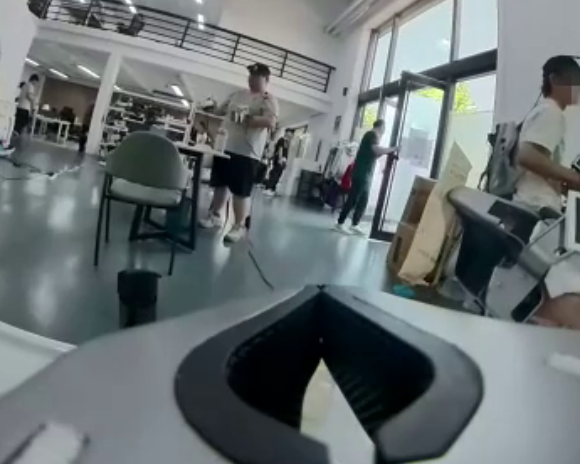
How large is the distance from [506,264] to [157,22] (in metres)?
7.756

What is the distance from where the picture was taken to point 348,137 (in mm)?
5287

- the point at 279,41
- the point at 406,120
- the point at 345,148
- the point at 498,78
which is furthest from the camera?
the point at 279,41

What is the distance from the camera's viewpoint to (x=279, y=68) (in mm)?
5434

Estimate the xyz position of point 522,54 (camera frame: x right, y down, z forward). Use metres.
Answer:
(2.413, -1.687, 1.560)

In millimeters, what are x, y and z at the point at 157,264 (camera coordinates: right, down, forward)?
(-825, 230, 1570)

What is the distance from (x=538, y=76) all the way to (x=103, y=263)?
3.834 metres

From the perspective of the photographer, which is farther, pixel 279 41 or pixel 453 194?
pixel 279 41

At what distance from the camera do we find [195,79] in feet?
17.078

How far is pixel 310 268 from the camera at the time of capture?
2.132m

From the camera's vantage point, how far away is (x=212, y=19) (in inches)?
211.14

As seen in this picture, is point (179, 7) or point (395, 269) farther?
point (179, 7)

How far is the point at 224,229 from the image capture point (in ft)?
8.492

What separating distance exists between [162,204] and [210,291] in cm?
56.8

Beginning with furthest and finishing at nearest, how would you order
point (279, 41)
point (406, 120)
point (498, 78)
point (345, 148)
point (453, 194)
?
1. point (279, 41)
2. point (345, 148)
3. point (406, 120)
4. point (498, 78)
5. point (453, 194)

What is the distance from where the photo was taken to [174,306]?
1.241 m

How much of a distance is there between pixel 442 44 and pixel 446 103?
3.763 feet

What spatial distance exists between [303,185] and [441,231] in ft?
18.767

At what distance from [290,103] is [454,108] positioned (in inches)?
164.64

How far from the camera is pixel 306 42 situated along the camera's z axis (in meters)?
5.410

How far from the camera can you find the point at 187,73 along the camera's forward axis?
15.943 feet

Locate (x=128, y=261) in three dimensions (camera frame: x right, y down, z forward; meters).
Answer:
(-0.988, 0.219, 1.503)

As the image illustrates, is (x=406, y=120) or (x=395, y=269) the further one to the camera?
(x=406, y=120)
